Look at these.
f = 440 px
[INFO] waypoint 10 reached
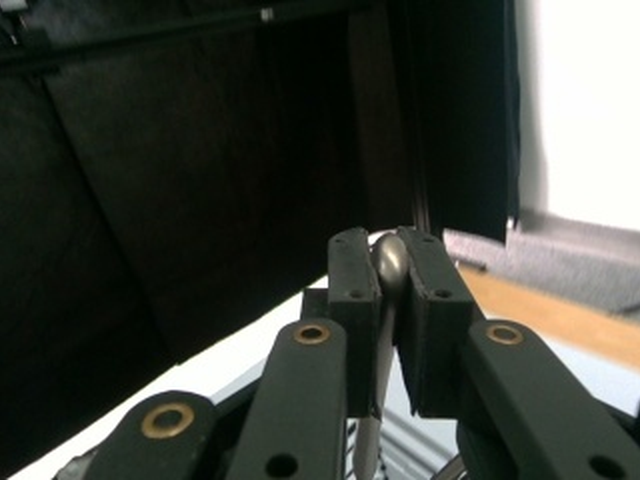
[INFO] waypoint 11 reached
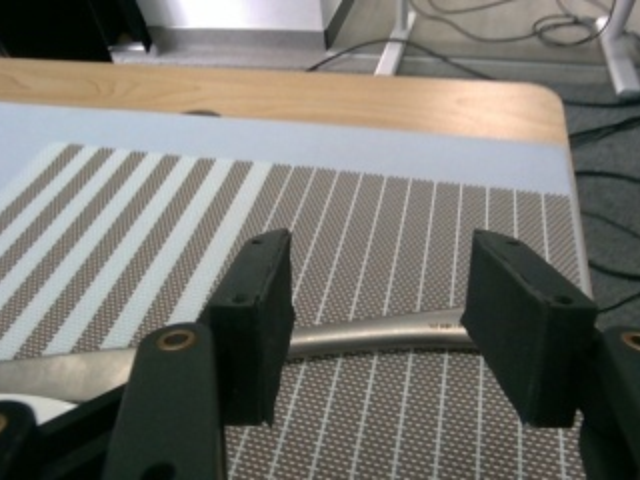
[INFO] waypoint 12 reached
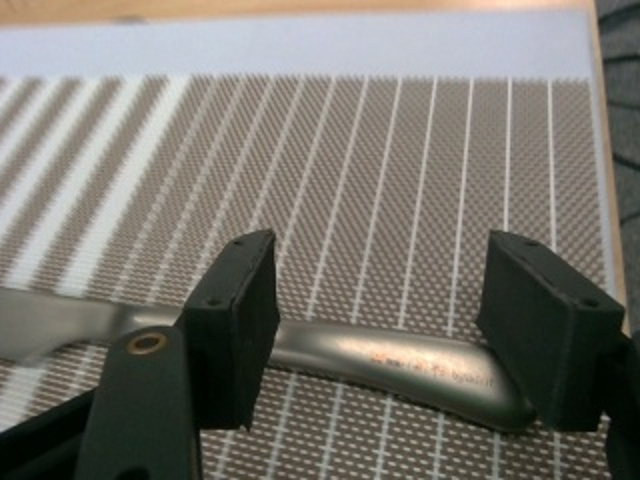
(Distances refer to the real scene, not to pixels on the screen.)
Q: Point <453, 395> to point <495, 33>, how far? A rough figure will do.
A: My estimate is 14 cm.
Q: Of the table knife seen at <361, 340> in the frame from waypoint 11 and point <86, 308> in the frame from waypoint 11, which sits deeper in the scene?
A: It's point <86, 308> in the frame from waypoint 11.
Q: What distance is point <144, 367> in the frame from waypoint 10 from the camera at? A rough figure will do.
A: About 130 cm from the camera.
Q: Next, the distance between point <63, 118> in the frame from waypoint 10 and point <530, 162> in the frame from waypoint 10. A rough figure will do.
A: Straight line: 175 cm.
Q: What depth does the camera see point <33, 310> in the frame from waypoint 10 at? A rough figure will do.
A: 107 cm or so.
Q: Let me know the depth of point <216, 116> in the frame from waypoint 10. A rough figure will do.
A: It's 126 cm away.
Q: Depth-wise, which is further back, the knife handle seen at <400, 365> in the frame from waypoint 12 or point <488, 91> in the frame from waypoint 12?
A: I'd go with point <488, 91> in the frame from waypoint 12.
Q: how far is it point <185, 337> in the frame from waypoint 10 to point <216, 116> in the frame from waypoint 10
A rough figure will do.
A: It's about 67 cm.
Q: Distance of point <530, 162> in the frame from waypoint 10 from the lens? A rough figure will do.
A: 187 cm.
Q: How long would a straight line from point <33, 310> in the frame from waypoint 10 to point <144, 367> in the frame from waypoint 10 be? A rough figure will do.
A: Somewhere around 35 cm.
